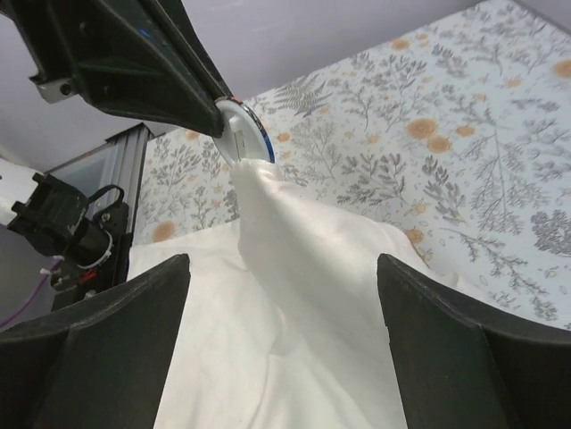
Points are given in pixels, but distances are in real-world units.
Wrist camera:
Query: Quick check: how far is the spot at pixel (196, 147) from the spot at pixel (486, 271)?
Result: 499 mm
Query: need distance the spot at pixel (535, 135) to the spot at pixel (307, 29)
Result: 430 mm
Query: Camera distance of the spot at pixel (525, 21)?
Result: 539 mm
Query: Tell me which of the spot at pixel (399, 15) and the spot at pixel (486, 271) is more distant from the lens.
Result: the spot at pixel (399, 15)
